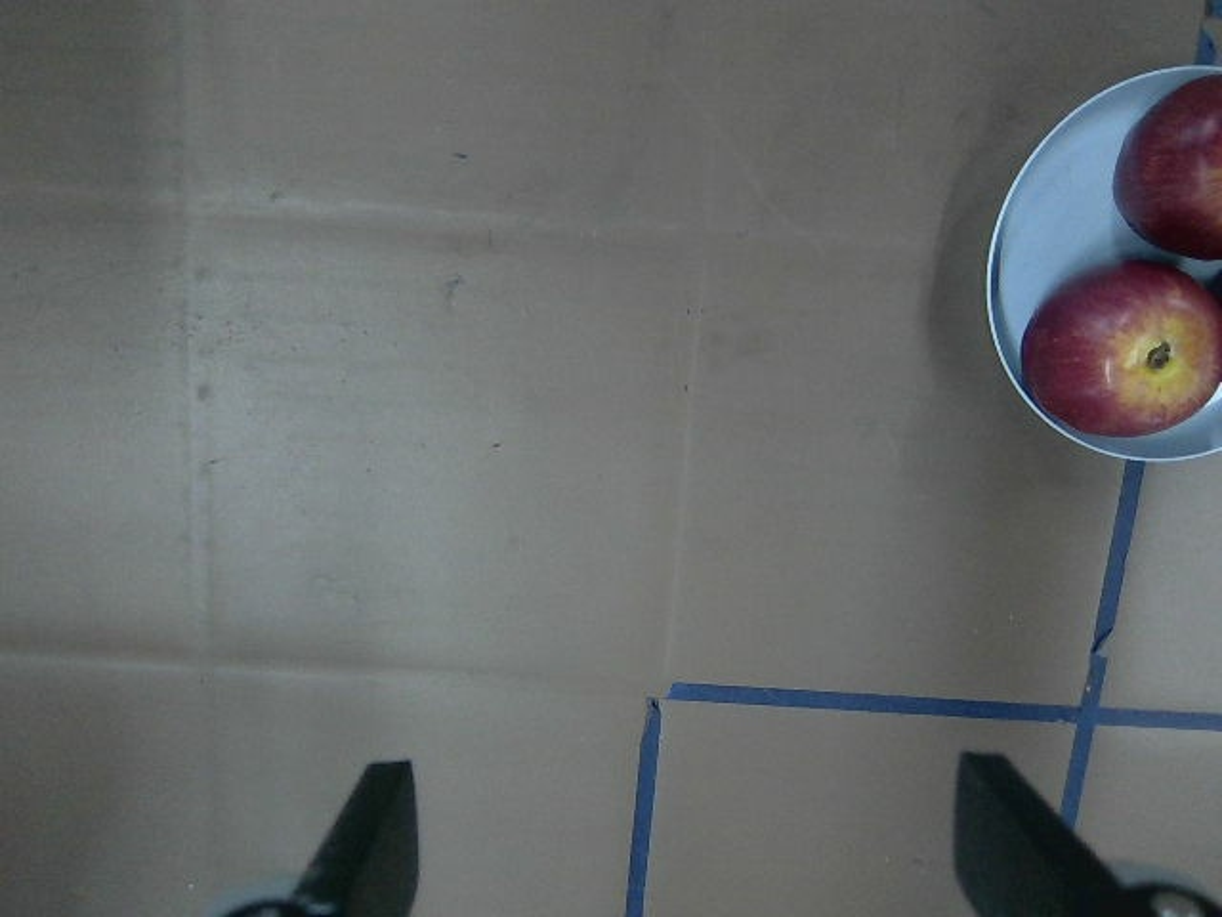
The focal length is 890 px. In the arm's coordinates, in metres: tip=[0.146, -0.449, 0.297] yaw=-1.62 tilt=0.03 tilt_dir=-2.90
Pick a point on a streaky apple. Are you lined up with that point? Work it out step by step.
Streaky apple: at (1121, 348)
Spot straight below the gripper: (638, 498)
Gap right in the picture: about 0.205 m
Gap up in the picture: about 0.072 m
Picture right, in the arm's axes = (cos(yaw), sin(yaw)) = (cos(-1.62), sin(-1.62)) = (-0.049, -0.999)
Picture up, in the arm's axes = (-sin(yaw), cos(yaw)) = (0.999, -0.049)
Move = gap right * picture right + gap up * picture up = 0.205 * (-0.049, -0.999) + 0.072 * (0.999, -0.049) = (0.062, -0.208) m
Target = tip + move = (0.146, -0.449) + (0.062, -0.208) = (0.208, -0.657) m
Distance to move = sqrt(0.062^2 + (-0.208)^2) = 0.217 m
Lined up (within 0.02 m)? 0.217 >= 0.02, so no
